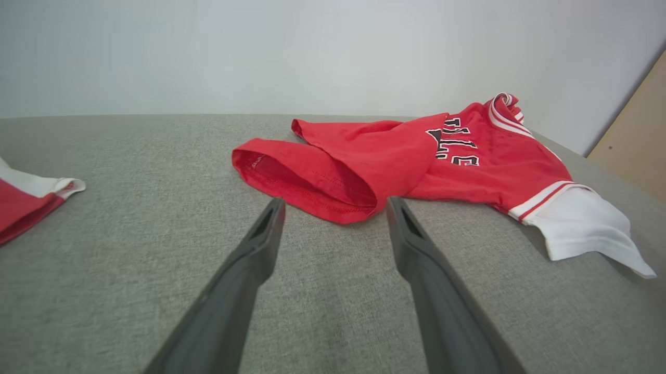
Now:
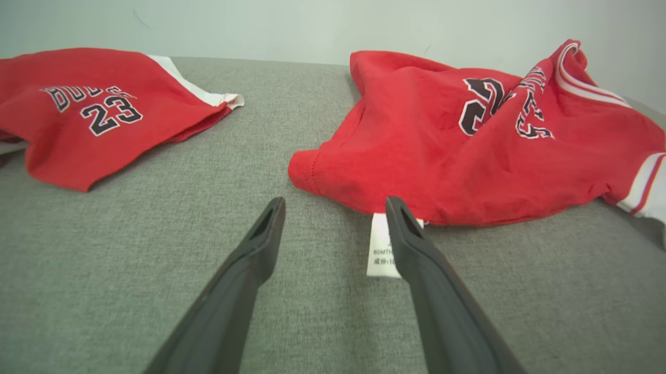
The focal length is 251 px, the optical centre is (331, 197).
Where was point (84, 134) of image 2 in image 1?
out of view
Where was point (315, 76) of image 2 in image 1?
[194, 137]
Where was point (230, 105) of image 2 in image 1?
[62, 193]
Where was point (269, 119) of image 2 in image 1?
[113, 206]
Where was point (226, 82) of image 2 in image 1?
[75, 155]
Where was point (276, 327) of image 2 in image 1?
out of view
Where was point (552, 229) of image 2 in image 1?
hidden
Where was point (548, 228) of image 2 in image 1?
hidden
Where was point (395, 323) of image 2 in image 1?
out of view
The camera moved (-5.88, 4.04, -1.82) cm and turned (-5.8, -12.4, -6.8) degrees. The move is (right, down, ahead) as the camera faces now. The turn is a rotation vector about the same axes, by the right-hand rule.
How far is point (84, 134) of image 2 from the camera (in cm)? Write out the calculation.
Match in image 1: out of view, so can't triangulate
Depth by eye ≈ 16.8 cm
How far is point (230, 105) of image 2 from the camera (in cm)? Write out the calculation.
Match in image 1: (62, 193)
Lens distortion: too large to triangulate
Depth by eye ≈ 22.3 cm
